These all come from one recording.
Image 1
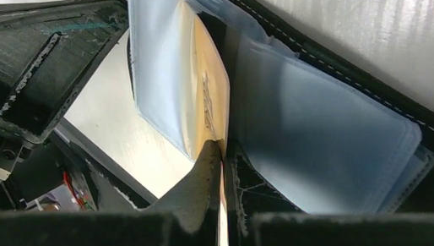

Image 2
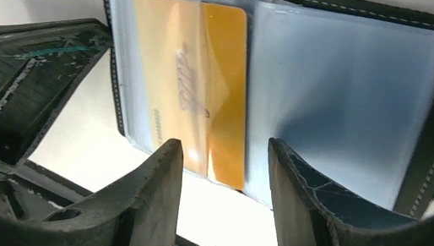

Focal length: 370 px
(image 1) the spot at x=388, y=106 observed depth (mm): 95
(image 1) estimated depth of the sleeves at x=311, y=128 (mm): 119
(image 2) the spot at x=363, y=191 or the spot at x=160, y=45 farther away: spot at x=160, y=45
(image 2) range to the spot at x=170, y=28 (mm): 155
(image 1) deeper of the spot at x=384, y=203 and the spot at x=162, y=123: spot at x=162, y=123
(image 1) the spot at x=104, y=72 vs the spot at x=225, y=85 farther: spot at x=104, y=72
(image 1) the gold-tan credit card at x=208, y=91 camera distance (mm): 140
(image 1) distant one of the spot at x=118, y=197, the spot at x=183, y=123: spot at x=118, y=197
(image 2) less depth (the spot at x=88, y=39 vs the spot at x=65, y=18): spot at x=88, y=39
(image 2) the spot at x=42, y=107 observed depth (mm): 180
